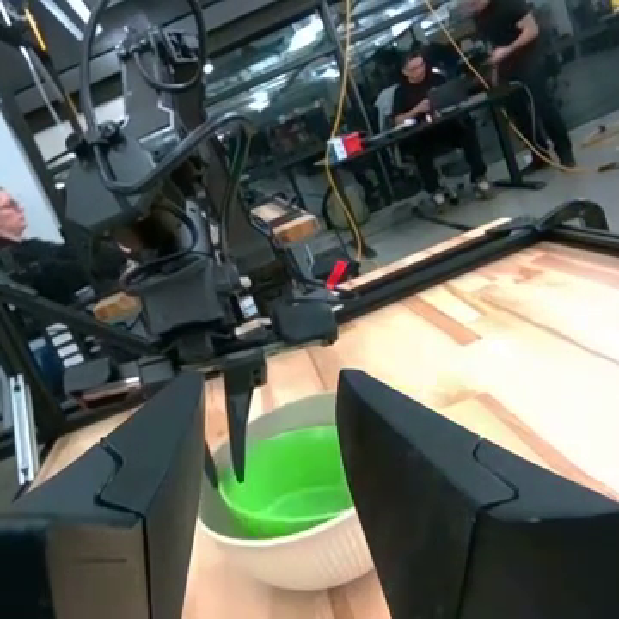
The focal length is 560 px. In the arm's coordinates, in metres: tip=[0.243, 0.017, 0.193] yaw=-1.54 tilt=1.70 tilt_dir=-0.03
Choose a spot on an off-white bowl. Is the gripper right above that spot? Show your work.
Off-white bowl: at (317, 559)
Spot straight below the gripper: below the image
Error right in the image: about -0.028 m
Error up in the image: about 0.148 m
Image right, in the arm's axes = (cos(yaw), sin(yaw)) = (cos(-1.54), sin(-1.54)) = (0.031, -1.000)
Image up, in the arm's axes = (-sin(yaw), cos(yaw)) = (1.000, 0.031)
Move = error right * image right + error up * image up = -0.028 * (0.031, -1.000) + 0.148 * (1.000, 0.031) = (0.147, 0.033) m
Target = tip + move = (0.243, 0.017) + (0.147, 0.033) = (0.390, 0.050) m
Length of the move = sqrt(0.147^2 + 0.033^2) = 0.151 m
Lined up (within 0.02 m)? 0.151 >= 0.02, so no
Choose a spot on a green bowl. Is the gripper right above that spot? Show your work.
Green bowl: at (289, 497)
Spot straight below the gripper: below the image
Error right in the image: about -0.044 m
Error up in the image: about 0.264 m
Image right, in the arm's axes = (cos(yaw), sin(yaw)) = (cos(-1.54), sin(-1.54)) = (0.031, -1.000)
Image up, in the arm's axes = (-sin(yaw), cos(yaw)) = (1.000, 0.031)
Move = error right * image right + error up * image up = -0.044 * (0.031, -1.000) + 0.264 * (1.000, 0.031) = (0.263, 0.052) m
Target = tip + move = (0.243, 0.017) + (0.263, 0.052) = (0.506, 0.069) m
Length of the move = sqrt(0.263^2 + 0.052^2) = 0.268 m
Lined up (within 0.02 m)? 0.268 >= 0.02, so no
